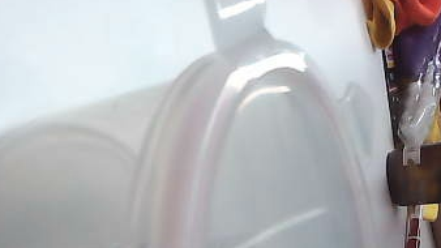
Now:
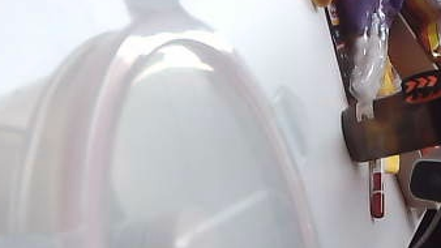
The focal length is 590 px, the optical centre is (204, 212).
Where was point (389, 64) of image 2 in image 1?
[439, 113]
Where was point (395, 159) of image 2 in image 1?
[434, 208]
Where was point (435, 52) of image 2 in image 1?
out of view
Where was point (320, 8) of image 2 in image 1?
[378, 50]
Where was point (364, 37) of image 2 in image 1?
[418, 83]
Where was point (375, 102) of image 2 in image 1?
[421, 148]
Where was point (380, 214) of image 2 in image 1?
out of view
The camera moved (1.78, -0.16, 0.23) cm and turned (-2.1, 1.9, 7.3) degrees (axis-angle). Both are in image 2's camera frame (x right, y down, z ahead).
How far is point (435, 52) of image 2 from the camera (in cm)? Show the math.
Match in image 1: out of view, so can't triangulate
Estimated depth ~ 81.6 cm
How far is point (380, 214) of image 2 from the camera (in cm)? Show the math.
Match in image 1: out of view, so can't triangulate
Estimated depth ~ 76.0 cm
